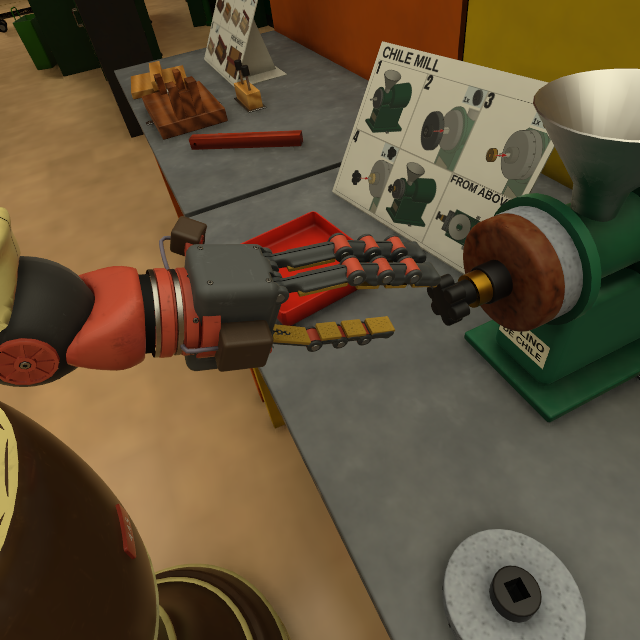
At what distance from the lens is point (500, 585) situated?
0.42m

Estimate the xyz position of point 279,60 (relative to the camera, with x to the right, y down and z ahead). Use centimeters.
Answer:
(-15.3, -98.2, 175.4)

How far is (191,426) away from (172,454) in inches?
4.40

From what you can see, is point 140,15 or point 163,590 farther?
point 140,15

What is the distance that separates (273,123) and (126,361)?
3.935ft

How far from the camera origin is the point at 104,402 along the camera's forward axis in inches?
67.55

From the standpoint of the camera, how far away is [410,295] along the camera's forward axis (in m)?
0.77

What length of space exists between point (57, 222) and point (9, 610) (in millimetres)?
2800

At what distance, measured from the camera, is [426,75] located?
0.82 m

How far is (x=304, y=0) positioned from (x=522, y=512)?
6.052 feet

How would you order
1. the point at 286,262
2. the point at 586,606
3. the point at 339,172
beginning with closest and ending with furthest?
the point at 286,262 → the point at 586,606 → the point at 339,172

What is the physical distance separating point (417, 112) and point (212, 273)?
2.238ft

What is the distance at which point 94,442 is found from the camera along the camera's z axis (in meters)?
1.60

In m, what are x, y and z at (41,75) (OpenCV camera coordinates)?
(-2.987, -2.622, 4.969)

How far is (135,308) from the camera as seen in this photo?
0.29 m

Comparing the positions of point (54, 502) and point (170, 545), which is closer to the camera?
point (54, 502)

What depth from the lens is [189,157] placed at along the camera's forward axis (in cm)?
124.5

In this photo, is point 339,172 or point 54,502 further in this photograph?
point 339,172

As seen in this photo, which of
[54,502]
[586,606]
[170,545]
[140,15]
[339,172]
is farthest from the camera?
[140,15]

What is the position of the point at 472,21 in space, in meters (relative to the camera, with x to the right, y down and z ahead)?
(0.332, -0.650, 1.008)

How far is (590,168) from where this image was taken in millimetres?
411

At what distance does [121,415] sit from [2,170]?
2.68 metres

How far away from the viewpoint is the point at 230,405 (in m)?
1.64
